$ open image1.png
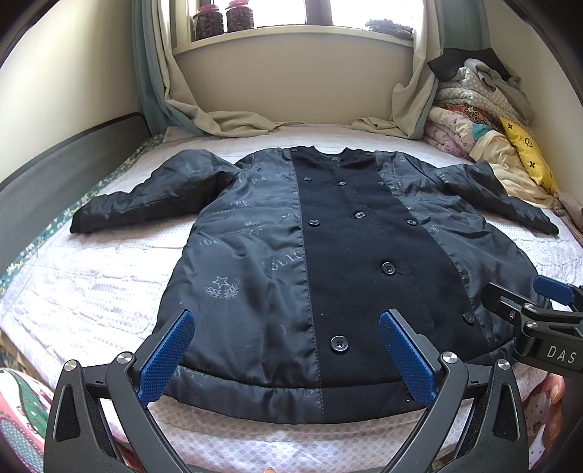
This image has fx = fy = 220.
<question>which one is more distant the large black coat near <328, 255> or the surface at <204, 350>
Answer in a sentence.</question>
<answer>That would be the large black coat near <328, 255>.</answer>
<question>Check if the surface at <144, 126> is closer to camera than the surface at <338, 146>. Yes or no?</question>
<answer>No</answer>
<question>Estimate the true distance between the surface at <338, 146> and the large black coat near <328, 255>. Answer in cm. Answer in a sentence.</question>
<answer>The distance is about 56.4 cm.</answer>
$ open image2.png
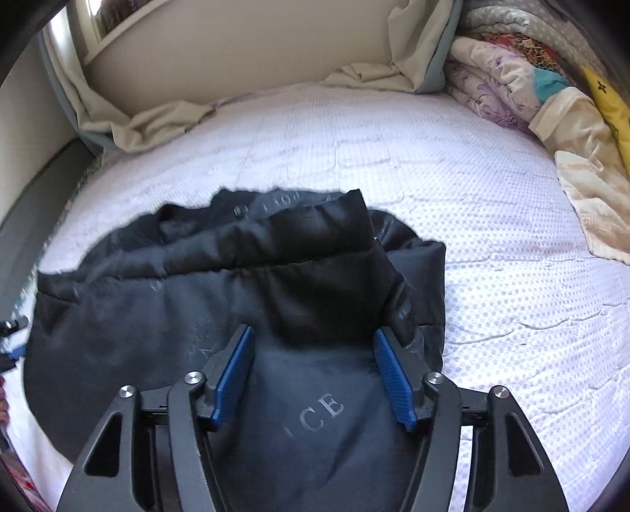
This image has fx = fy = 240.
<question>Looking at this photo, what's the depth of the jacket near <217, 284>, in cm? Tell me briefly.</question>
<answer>About 12.6 cm.</answer>
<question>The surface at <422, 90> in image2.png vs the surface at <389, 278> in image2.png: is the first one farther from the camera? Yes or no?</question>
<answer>Yes</answer>
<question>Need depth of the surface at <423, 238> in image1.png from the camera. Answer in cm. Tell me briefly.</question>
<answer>24.7 cm, roughly.</answer>
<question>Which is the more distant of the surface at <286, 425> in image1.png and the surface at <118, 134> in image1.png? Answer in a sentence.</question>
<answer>That's the surface at <118, 134> in image1.png.</answer>
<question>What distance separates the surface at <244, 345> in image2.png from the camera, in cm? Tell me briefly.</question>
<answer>About 9.7 cm.</answer>
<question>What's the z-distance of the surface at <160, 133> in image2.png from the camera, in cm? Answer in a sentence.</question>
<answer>Its depth is about 56.7 cm.</answer>
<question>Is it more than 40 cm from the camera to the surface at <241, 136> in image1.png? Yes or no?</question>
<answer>Yes</answer>
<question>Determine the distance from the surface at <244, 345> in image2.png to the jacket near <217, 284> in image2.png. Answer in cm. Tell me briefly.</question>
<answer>Around 4.4 cm, point to point.</answer>
